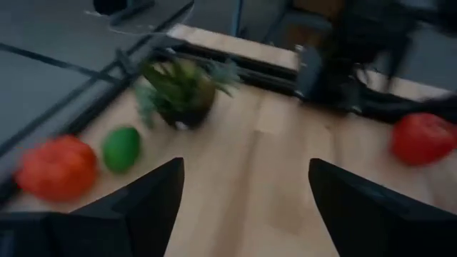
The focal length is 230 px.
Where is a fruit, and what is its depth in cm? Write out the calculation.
Location: (56, 175)
Endpoints: (43, 144), (71, 199)
Size in pixels = sqrt((71 - 43)**2 + (199 - 144)**2) = 62 px
Real size ~ 7.1 cm
Depth = focal length * real size / size in pixels = 230 * 7.1 / 62 = 26.3 cm
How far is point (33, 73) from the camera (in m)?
1.704
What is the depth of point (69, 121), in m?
0.344
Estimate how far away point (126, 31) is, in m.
2.265
